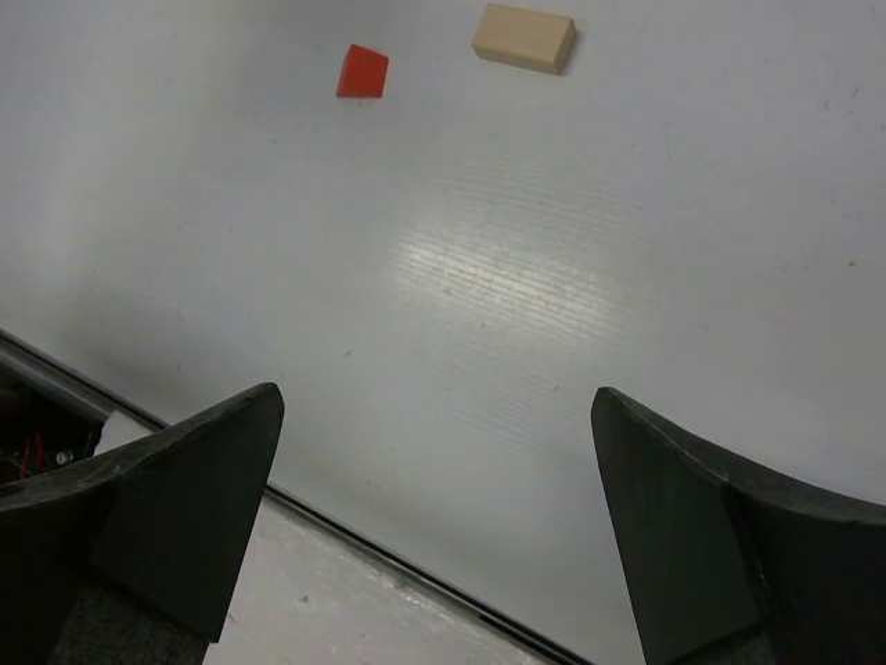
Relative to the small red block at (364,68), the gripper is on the right.
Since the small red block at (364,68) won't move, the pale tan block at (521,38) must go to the left in the image to meet it.
